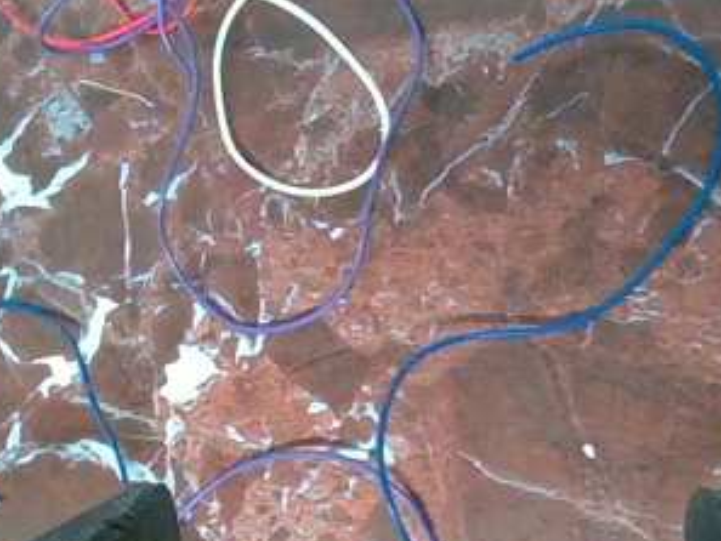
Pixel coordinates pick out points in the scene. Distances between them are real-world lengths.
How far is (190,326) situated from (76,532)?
17.4cm

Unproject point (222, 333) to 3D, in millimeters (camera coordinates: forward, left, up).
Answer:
(286, 41, -19)

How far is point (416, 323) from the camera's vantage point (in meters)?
0.256

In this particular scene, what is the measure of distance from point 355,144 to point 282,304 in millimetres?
50

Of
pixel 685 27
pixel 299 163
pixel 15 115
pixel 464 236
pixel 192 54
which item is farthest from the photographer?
pixel 15 115

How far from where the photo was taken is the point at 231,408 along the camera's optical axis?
0.282 meters

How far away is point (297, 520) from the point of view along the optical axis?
26.9 cm

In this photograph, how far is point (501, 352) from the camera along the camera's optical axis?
244 mm

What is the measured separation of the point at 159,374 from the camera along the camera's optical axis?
0.296 meters

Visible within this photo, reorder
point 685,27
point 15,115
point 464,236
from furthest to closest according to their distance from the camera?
point 15,115 > point 464,236 > point 685,27

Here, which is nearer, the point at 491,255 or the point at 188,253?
the point at 491,255

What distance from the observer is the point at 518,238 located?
24.4cm

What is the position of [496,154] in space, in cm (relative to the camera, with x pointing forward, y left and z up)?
(24.9, -3.5, 3.0)

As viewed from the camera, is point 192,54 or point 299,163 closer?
point 299,163

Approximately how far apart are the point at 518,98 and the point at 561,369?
70 mm

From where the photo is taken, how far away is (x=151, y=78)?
0.304m

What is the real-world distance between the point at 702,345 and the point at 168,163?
0.167 metres

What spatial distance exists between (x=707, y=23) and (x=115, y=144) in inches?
7.05

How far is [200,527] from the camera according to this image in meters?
0.285

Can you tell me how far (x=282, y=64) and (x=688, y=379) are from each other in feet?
0.471

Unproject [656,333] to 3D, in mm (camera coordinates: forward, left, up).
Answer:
(226, -72, -15)

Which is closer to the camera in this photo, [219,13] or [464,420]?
[464,420]

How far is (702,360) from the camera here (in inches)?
8.65
